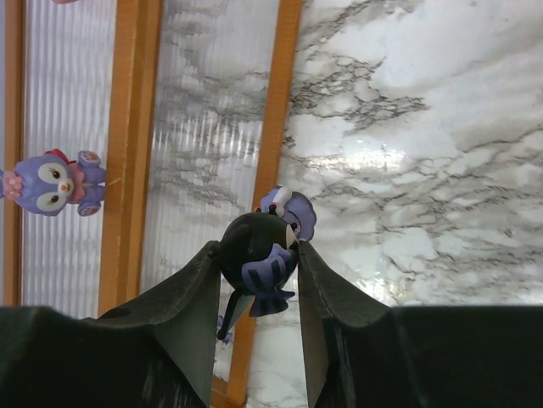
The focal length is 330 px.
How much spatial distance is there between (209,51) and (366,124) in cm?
19.2

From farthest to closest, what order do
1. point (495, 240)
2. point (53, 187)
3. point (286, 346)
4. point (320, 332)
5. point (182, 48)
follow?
1. point (182, 48)
2. point (286, 346)
3. point (495, 240)
4. point (53, 187)
5. point (320, 332)

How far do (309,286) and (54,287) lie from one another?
1.899 ft

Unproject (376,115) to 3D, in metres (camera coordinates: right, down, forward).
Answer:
(0.091, -0.080, 0.295)

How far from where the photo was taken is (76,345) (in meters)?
0.043

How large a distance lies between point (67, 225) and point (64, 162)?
358mm

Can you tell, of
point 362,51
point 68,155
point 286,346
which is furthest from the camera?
point 68,155

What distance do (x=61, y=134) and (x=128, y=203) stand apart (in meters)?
0.361

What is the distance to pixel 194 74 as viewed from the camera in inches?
14.71

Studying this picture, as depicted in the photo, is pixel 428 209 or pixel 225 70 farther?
pixel 225 70

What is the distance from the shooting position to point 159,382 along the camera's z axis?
6.5cm

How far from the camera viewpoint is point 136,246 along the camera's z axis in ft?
1.336

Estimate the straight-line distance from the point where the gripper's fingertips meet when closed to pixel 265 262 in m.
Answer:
0.018

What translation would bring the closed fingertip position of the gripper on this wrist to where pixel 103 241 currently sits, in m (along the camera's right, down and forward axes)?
(-0.111, 0.005, 0.080)

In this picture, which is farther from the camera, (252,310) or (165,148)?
(165,148)

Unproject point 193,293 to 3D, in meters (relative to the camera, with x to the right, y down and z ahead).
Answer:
(-0.022, 0.024, 0.090)

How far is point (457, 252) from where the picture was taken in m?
0.276

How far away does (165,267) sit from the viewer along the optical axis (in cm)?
41.7

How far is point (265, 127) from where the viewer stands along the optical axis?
1.039ft

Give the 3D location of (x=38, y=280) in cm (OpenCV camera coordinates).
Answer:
(-39.0, 12.4, 54.6)

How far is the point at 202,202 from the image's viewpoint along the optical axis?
0.384 m

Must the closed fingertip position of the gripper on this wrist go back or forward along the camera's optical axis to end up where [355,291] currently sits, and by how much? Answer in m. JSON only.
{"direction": "back", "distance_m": 0.060}

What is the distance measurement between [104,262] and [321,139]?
0.695 feet

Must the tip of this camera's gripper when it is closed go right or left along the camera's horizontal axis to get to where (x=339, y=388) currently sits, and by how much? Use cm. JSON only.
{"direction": "right", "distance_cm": 1.9}

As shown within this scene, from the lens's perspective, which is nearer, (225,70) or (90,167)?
(90,167)

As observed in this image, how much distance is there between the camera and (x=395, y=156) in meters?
0.291

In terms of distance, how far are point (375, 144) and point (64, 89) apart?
0.448m
